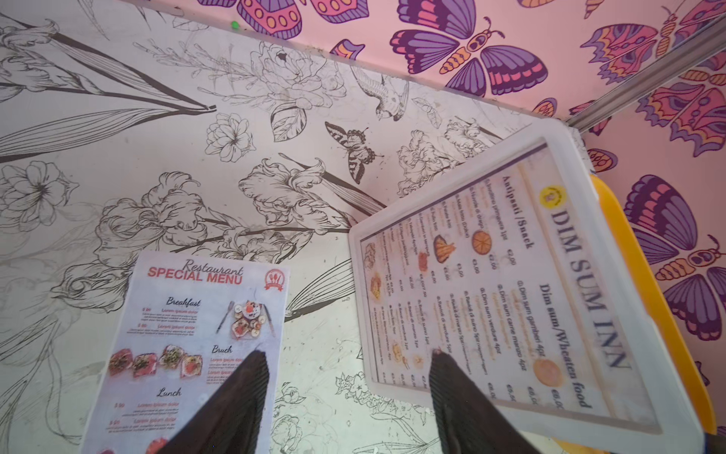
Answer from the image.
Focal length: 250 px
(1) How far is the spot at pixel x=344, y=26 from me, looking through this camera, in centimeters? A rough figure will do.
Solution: About 40 centimeters from the camera.
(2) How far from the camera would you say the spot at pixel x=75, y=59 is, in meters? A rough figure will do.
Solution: Approximately 0.28 meters.
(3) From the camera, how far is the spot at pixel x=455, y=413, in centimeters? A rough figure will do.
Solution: 8 centimeters, roughly.
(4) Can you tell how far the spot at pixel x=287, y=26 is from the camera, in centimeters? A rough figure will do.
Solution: Depth: 40 centimeters.
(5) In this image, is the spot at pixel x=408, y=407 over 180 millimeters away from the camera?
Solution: Yes
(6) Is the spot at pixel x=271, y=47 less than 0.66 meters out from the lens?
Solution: Yes
